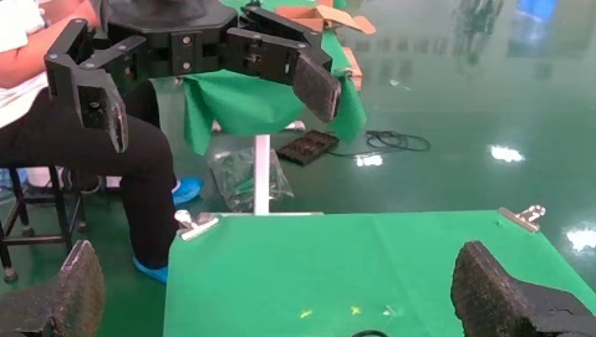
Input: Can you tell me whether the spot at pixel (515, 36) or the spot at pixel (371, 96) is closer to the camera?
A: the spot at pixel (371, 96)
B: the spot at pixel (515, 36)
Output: A: the spot at pixel (371, 96)
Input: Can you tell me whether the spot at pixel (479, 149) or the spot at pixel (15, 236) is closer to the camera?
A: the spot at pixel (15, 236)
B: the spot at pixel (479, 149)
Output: A: the spot at pixel (15, 236)
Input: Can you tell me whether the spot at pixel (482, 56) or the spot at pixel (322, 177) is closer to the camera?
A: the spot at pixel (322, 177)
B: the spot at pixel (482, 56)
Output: A: the spot at pixel (322, 177)
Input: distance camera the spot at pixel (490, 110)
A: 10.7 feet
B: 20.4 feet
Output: A: 10.7 feet
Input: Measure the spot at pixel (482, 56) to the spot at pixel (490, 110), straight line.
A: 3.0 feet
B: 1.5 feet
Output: A: 3.0 feet
